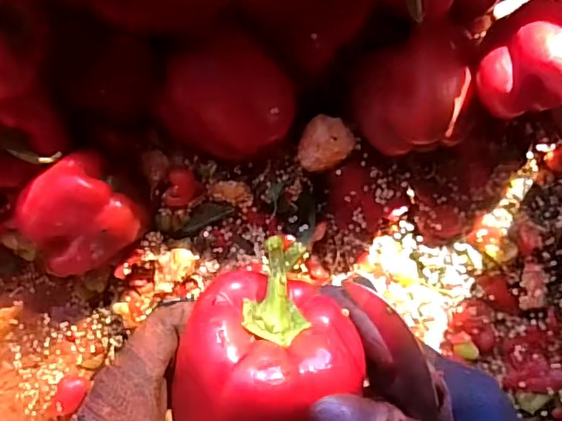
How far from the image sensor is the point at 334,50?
0.414 meters

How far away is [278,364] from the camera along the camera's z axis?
0.226 meters

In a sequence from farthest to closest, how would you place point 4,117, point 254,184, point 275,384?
1. point 254,184
2. point 4,117
3. point 275,384

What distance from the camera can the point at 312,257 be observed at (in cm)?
45.3

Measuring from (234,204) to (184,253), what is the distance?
2.35 inches

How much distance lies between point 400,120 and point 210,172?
14.9 cm

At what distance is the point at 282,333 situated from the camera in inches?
9.68

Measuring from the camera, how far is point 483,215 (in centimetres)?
45.8

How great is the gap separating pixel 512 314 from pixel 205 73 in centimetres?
31.4

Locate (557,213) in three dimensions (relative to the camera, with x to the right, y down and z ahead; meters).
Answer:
(0.215, 0.004, 0.452)

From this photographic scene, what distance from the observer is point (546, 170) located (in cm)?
45.3

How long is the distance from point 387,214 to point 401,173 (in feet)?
0.112

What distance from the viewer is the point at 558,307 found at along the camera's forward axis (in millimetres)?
468

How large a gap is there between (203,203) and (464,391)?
0.271 m

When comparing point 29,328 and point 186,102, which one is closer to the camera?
point 186,102

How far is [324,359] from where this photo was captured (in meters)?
0.233

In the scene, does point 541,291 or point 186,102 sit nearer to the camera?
point 186,102

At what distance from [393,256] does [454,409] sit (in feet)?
0.733

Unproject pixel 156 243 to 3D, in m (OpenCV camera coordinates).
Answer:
(-0.105, 0.028, 0.450)

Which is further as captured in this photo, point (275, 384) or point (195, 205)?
point (195, 205)

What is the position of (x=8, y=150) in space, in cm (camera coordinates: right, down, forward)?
(-20.5, -4.5, 39.7)

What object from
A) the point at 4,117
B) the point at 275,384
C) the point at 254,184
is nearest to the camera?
the point at 275,384

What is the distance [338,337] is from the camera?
254 mm
